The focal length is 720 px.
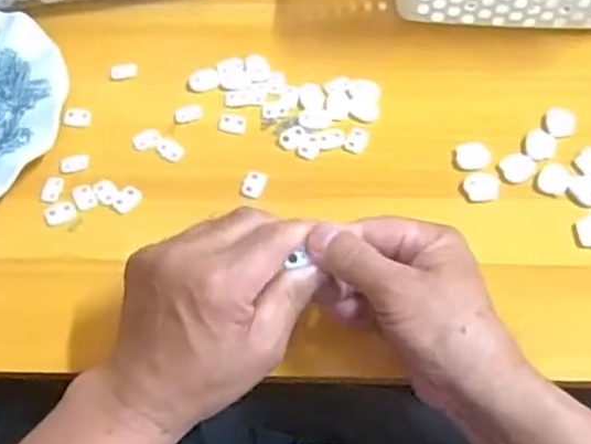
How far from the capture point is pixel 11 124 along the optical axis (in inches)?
20.50

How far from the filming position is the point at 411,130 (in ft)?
1.657

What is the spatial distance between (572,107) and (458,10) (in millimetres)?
109

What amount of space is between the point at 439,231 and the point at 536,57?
0.724 ft

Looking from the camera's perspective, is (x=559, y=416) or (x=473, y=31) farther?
(x=473, y=31)

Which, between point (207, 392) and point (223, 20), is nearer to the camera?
point (207, 392)

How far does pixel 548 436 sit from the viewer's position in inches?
13.06

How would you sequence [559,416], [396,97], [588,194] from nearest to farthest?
[559,416] → [588,194] → [396,97]

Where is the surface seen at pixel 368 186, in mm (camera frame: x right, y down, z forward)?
(50, -24, 492)

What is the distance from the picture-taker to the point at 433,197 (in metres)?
0.484

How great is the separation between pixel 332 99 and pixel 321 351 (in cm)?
18.5

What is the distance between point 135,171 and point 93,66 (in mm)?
102

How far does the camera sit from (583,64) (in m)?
0.527

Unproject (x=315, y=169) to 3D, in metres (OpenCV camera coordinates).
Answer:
(0.014, -0.036, 0.498)

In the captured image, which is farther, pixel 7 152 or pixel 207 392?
pixel 7 152

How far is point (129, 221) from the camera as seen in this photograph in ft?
1.594

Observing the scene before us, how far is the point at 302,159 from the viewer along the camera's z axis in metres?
0.502

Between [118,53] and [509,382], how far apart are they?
0.379 m

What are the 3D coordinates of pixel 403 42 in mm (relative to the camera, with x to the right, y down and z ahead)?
(81, -135, 546)

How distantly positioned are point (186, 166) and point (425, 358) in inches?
9.15

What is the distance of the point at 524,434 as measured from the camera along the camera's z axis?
1.104ft

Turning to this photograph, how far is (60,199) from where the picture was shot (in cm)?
49.6

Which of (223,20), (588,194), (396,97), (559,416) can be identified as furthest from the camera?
(223,20)
